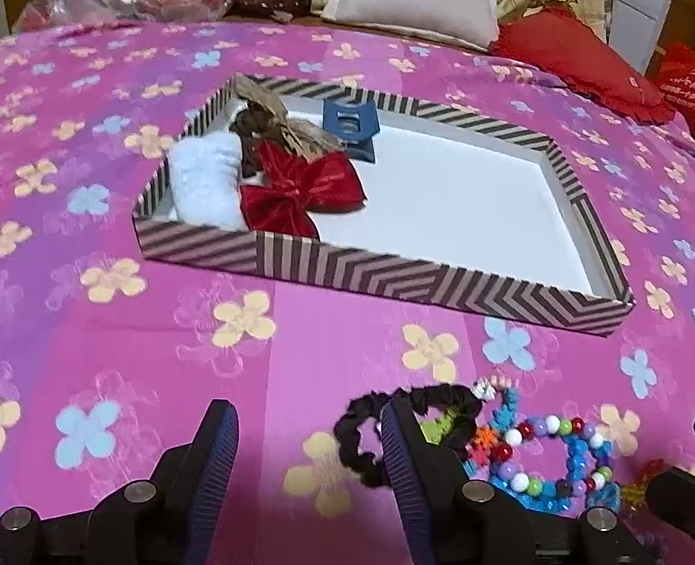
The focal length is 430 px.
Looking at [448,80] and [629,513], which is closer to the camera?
[629,513]

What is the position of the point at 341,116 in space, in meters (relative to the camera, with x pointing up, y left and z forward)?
(0.150, 0.004, 0.368)

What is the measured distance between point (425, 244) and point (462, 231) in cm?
3.8

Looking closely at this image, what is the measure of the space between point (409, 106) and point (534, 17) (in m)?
0.733

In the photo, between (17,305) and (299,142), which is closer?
(17,305)

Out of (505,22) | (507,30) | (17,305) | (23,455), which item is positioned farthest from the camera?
(505,22)

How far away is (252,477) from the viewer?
6.98 inches

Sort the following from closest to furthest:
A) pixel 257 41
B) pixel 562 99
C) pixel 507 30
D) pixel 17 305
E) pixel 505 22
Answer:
pixel 17 305 < pixel 257 41 < pixel 562 99 < pixel 507 30 < pixel 505 22

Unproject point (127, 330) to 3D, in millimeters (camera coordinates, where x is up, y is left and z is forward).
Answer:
(-26, 123, 216)

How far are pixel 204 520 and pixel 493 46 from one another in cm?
99.9

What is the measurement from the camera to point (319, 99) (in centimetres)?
38.9

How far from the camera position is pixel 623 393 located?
23.8cm

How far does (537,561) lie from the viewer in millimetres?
63

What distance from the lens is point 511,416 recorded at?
8.31 inches

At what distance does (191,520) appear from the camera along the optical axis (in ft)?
0.240

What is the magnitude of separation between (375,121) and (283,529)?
309mm

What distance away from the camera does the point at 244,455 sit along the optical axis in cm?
18.4

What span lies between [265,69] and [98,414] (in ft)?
1.487

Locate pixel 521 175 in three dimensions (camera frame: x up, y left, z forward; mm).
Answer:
(106, -173, 389)

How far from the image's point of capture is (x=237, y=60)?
0.498 metres

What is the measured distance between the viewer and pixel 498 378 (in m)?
0.222

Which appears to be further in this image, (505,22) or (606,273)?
(505,22)

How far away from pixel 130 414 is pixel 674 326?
16.17 inches
